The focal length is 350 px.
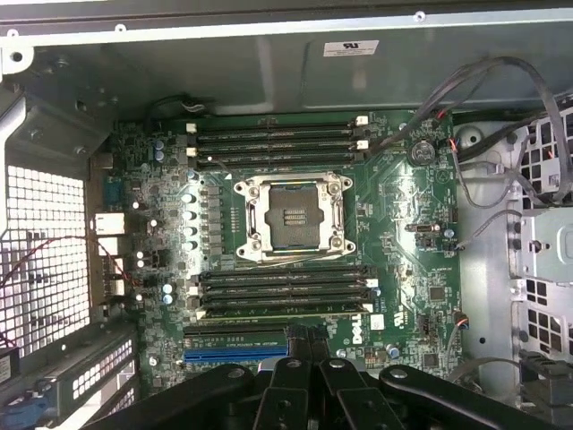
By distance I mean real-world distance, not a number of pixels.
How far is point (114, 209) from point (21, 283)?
11.1cm

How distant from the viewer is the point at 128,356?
0.29m

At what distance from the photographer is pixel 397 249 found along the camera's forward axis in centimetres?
31.0

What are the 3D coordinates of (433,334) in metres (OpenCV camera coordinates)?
(0.130, 0.101, 0.308)

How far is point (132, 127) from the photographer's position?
312 mm

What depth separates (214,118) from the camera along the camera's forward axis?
31.1cm

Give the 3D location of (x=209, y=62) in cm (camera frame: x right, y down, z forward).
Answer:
(-4.7, -9.6, 21.5)

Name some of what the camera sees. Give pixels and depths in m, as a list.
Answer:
- CPU socket [292,219]: 0.307 m

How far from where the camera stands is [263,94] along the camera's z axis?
27.5 centimetres

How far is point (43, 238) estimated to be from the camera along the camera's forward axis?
225 millimetres

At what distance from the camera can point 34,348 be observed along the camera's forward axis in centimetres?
21.3

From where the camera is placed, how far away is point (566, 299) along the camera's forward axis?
11.00 inches

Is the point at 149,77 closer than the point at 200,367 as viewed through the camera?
Yes

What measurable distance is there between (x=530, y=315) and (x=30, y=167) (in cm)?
41.1

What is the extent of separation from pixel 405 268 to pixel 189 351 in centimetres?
20.3

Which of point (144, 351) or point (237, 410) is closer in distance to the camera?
point (237, 410)

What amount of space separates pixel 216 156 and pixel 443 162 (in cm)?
20.1

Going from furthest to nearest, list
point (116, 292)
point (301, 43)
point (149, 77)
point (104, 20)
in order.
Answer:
point (116, 292) > point (149, 77) > point (301, 43) > point (104, 20)
